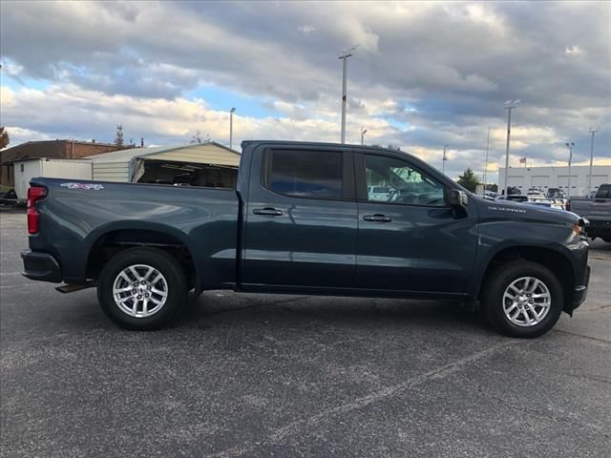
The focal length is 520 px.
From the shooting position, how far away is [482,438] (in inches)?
130

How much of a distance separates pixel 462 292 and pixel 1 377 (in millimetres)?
4168

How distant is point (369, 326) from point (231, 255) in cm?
171

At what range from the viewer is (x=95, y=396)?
3770 mm

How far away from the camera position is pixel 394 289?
17.3ft

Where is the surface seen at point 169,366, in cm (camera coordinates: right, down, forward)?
(-113, 115, 436)

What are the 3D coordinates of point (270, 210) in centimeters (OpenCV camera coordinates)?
(-34, -18, 514)

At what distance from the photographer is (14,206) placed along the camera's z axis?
29.4m

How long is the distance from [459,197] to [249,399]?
277 centimetres

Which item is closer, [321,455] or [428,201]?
[321,455]

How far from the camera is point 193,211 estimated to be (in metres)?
5.14

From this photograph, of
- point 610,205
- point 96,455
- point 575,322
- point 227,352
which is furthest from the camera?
point 610,205

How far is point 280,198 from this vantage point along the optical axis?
17.0 feet

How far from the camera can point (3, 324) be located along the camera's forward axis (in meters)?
5.50

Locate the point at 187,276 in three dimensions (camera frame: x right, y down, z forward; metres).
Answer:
(-1.24, 0.50, 5.52)

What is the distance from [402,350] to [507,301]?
1.31m

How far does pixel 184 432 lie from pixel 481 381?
2356mm

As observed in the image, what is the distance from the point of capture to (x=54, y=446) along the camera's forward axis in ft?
10.2

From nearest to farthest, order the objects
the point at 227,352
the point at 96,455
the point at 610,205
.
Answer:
1. the point at 96,455
2. the point at 227,352
3. the point at 610,205

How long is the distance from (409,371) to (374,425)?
3.40ft

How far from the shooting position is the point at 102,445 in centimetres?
313

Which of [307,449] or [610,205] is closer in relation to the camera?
[307,449]

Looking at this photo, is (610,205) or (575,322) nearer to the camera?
(575,322)
